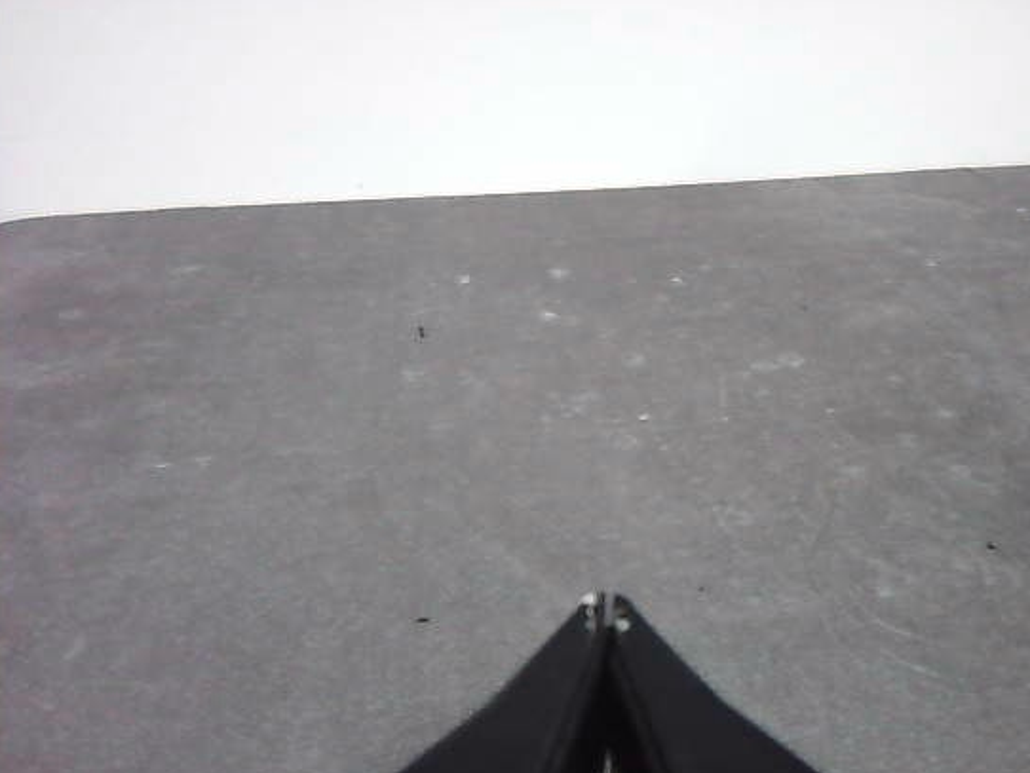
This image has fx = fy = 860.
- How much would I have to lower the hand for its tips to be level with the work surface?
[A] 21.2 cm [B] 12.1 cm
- [B]
